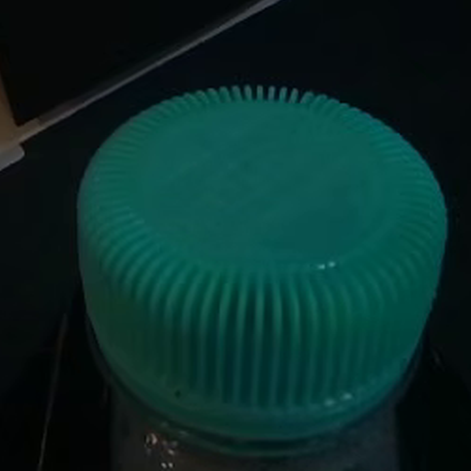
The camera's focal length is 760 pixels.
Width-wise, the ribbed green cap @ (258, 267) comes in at 32 millimeters.
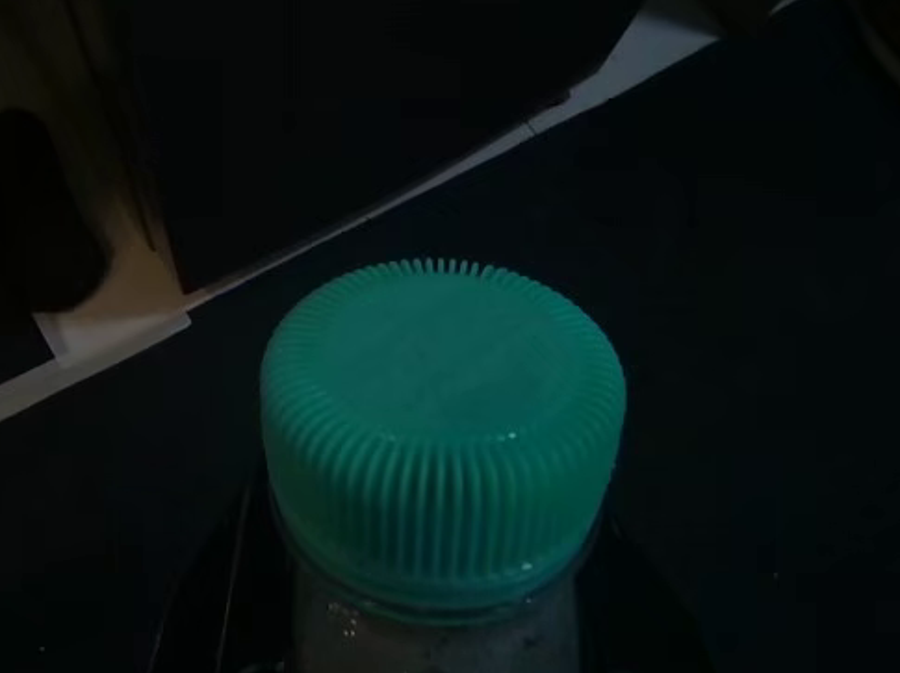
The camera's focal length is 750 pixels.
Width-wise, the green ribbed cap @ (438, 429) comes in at 32 millimeters.
